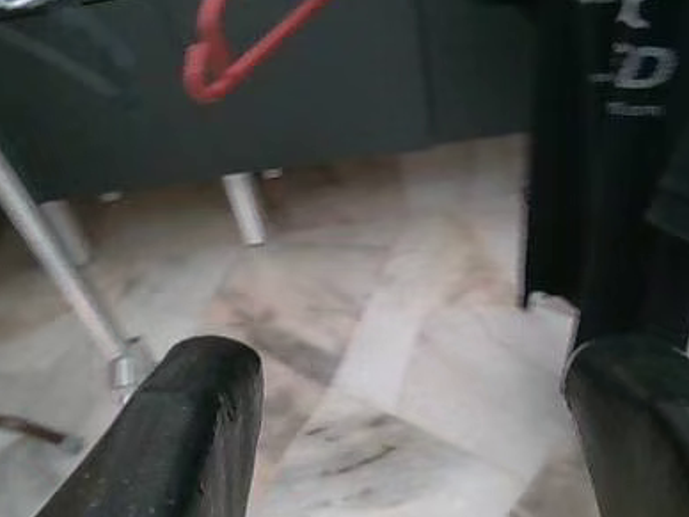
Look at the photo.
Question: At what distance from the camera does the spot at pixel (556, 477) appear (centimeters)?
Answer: 91.0 cm

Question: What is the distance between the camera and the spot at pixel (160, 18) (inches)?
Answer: 42.7 in

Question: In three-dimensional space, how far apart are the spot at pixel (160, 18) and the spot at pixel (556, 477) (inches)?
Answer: 33.6 in

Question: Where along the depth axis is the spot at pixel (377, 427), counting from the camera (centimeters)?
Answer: 103.1 cm

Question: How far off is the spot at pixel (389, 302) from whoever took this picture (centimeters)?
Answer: 123.2 cm

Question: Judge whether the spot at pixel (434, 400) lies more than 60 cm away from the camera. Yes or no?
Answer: yes

